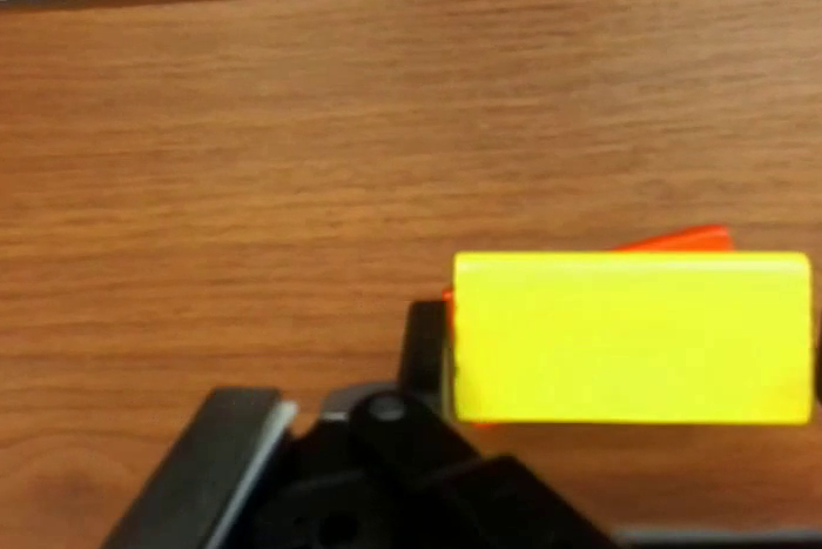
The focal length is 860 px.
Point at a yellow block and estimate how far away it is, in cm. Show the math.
Position in the image: (633, 339)
Opposite edges: (632, 250), (632, 423)
Size in the image = 423 - 250 = 173 px
Actual size ≈ 3.3 cm
Distance = focal length * actual size / size in the image = 860 * 3.3 / 173 = 16.4 cm
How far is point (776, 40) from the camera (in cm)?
21.0
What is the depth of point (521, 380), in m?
0.164
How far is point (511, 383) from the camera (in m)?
0.164
